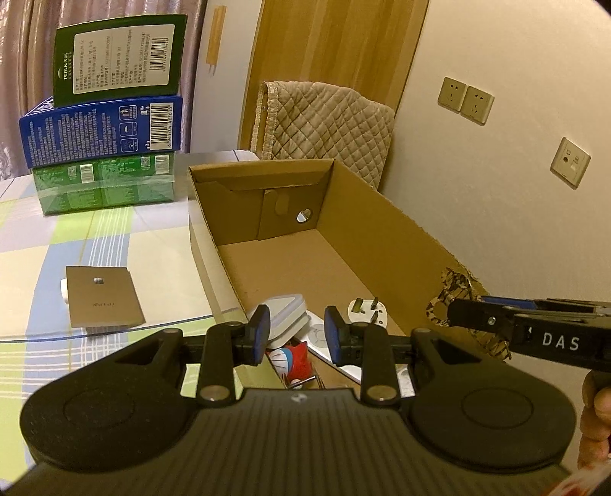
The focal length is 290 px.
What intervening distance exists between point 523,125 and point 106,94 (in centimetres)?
84.2

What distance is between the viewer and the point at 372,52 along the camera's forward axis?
25.49 inches

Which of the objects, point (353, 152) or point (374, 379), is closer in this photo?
point (374, 379)

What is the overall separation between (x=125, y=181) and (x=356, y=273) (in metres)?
0.394

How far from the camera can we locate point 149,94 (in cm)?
33.2

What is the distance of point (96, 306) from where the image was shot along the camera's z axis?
24.9cm

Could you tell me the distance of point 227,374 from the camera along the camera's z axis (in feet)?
0.225

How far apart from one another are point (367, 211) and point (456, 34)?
68.4 centimetres

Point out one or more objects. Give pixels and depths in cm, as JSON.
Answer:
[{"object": "white plug", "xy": [367, 314], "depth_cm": 32.0}, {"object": "white block", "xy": [286, 317], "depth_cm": 26.2}, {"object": "flat brown packet", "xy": [103, 298], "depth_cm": 26.4}, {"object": "red toy", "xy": [292, 361], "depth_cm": 24.1}, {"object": "open cardboard box", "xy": [363, 214], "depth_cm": 37.4}, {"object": "checked tablecloth", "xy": [96, 237], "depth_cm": 35.9}]

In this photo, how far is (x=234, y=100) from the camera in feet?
2.213

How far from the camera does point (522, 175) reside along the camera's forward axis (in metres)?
0.521

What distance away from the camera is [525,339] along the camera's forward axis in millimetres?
101

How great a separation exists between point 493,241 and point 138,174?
810 millimetres

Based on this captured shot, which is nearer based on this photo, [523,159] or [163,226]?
[163,226]

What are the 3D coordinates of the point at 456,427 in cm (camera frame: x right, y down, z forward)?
(3.3, 3.9, 4.4)

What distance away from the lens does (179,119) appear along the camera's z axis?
1.225ft

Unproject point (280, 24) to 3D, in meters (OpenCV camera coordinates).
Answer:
(-0.042, -0.494, 0.507)

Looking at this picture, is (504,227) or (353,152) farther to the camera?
(353,152)
